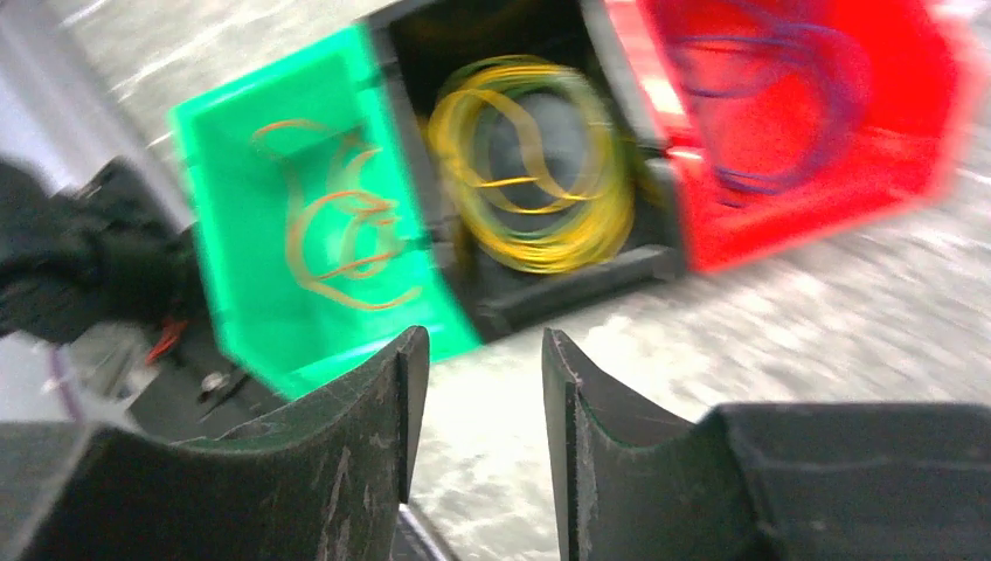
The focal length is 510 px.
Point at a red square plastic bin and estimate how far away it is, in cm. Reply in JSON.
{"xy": [913, 70], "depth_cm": 22.1}
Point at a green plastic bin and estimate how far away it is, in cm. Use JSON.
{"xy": [297, 338], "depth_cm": 30.8}
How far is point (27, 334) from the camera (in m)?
0.262
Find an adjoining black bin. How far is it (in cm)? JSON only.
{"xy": [435, 35], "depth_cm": 27.8}
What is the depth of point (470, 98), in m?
0.311
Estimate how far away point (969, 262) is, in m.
0.267
